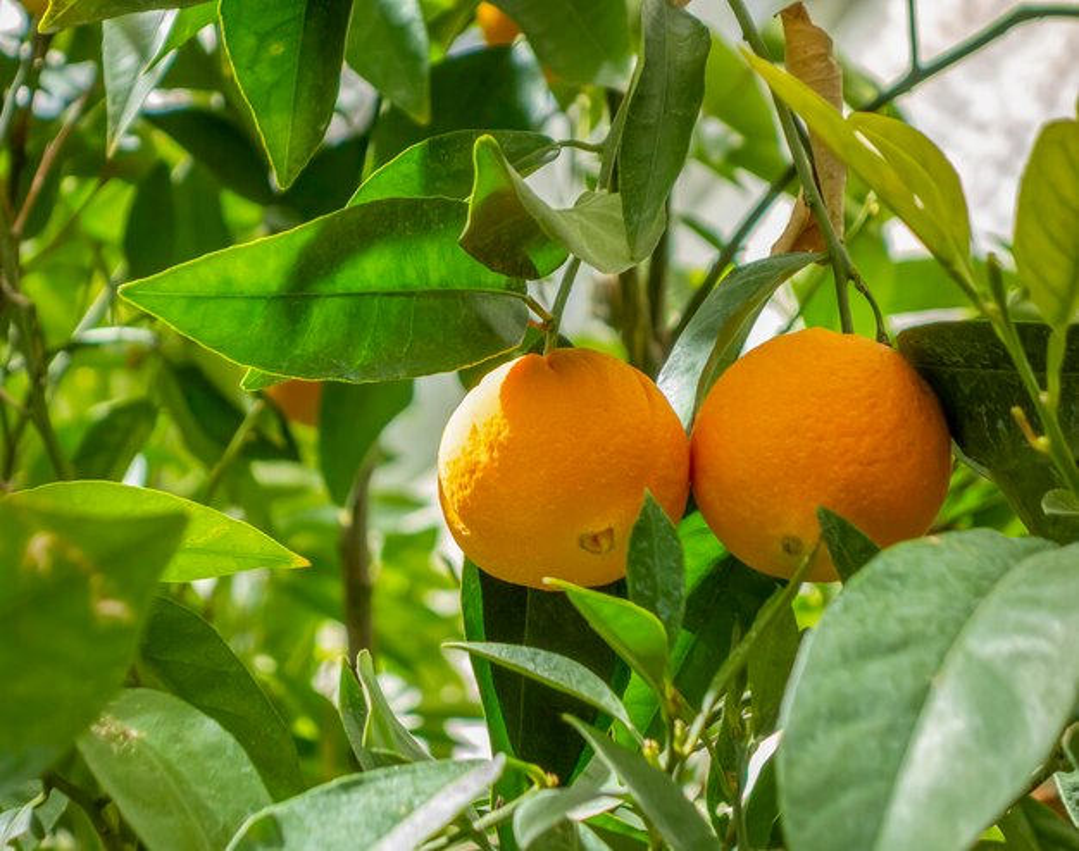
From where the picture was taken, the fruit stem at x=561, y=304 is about 61.2 cm away.
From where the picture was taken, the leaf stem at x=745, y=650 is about 49.9 cm away.
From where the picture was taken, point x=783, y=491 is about 55.6 cm away.
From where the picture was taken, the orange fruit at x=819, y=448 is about 55.7 cm away.
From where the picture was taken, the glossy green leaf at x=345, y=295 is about 58.4 cm away.
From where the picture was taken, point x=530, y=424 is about 57.3 cm away.
